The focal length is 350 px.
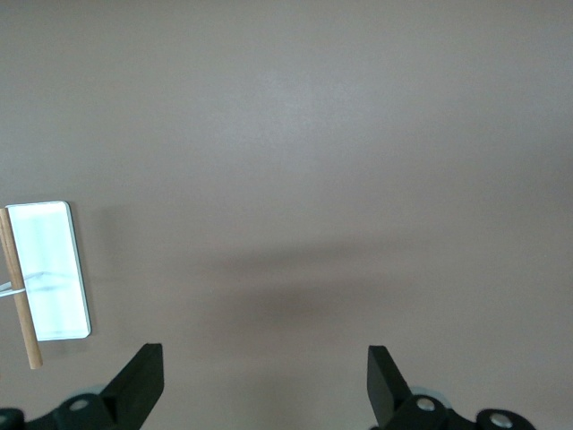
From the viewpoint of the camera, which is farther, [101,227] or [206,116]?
[101,227]

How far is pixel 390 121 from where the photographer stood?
20.95 inches

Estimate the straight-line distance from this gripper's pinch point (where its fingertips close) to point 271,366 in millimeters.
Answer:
485

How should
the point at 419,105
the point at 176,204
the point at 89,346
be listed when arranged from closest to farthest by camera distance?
the point at 419,105 → the point at 176,204 → the point at 89,346

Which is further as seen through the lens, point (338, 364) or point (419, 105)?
point (338, 364)

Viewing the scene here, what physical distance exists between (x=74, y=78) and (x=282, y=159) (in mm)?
350

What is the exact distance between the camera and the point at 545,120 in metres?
0.522

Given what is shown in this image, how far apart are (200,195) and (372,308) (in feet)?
1.118

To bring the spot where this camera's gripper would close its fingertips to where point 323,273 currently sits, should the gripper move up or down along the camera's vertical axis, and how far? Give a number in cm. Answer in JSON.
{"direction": "down", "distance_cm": 2.8}

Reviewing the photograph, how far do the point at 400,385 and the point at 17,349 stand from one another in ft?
2.474

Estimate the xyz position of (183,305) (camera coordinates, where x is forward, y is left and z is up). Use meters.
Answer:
(0.595, 0.182, -0.149)

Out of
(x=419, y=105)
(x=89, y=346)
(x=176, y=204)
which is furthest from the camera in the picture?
(x=89, y=346)

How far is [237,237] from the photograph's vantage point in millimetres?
571

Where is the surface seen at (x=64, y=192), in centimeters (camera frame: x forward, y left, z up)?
(57.0, 37.3, 4.4)

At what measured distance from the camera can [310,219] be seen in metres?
0.562

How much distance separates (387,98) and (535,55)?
22.3cm

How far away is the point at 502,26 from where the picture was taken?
0.504m

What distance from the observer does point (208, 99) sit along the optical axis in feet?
1.762

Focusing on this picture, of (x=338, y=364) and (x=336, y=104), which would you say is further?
(x=338, y=364)

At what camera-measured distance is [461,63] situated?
20.24 inches

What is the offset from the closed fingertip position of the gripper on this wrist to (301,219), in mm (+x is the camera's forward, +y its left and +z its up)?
(398, -30, 61)

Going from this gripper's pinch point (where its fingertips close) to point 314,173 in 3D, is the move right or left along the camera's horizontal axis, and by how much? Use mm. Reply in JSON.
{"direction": "right", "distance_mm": 50}

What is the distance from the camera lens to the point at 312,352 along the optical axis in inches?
23.60

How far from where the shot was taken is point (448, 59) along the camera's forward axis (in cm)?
51.4

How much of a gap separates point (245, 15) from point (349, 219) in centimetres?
34.9

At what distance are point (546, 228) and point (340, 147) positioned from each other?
0.355 m

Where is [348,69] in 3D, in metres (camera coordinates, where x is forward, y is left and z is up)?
(0.522, -0.090, 0.226)
